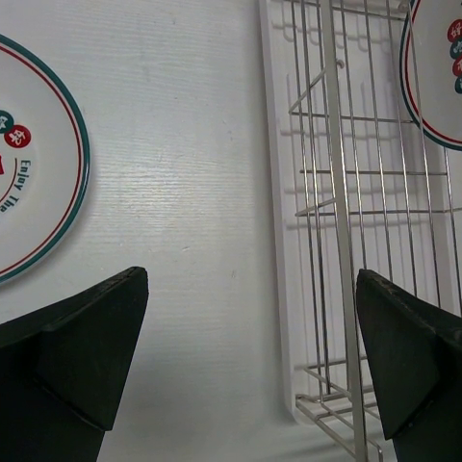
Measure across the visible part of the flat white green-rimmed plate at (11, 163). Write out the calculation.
True span ≈ 16.7 cm
Edge pixels: (26, 50), (26, 269)
Apparent span = 269 - 50 = 219 px
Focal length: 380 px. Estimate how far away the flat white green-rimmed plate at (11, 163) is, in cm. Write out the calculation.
Distance from the camera = focal length * true span / apparent span = 380 * 16.7 / 219 = 29.0 cm
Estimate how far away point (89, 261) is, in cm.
30.8
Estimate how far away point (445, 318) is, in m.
0.093
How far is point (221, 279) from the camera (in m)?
0.340
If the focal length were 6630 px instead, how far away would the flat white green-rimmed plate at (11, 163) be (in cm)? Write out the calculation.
Distance from the camera = focal length * true span / apparent span = 6630 * 16.7 / 219 = 505.6 cm
